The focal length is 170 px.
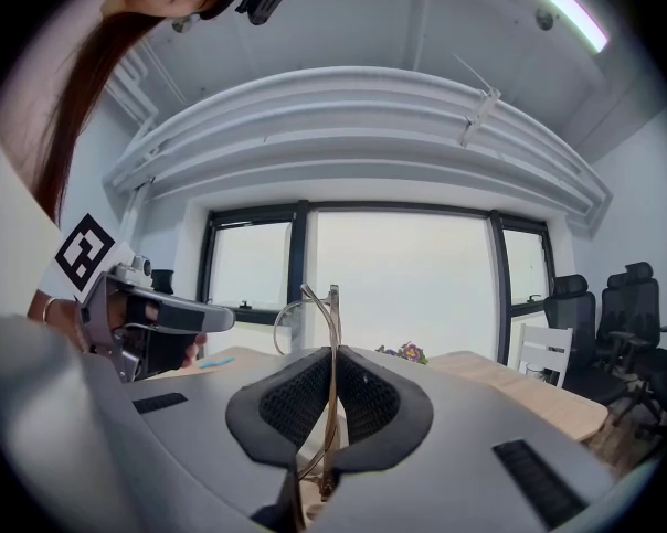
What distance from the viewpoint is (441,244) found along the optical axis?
3.931 ft

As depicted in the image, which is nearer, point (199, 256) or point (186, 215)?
point (186, 215)

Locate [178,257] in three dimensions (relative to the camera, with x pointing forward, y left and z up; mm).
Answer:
(1006, 1189, 67)

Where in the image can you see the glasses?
[334,307]

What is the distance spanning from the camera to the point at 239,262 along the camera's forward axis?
1291mm

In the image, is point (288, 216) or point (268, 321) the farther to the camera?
point (288, 216)

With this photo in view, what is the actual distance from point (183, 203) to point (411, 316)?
2051 mm

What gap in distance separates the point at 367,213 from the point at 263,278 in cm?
97.3

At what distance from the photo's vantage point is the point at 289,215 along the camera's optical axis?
1258 mm

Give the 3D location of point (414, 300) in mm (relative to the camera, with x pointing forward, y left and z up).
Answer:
(1152, -601, -254)

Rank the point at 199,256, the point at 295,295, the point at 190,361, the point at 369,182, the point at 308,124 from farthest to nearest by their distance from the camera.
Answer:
the point at 199,256, the point at 295,295, the point at 369,182, the point at 308,124, the point at 190,361

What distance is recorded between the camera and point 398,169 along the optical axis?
3.167 feet

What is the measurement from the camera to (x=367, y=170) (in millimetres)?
978

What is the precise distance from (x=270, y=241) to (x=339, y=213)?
0.602 m

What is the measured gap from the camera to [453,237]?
3.925 feet

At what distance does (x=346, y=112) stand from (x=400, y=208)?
78.0 centimetres

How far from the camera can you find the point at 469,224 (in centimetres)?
119.9

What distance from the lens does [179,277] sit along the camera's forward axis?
3.331 ft
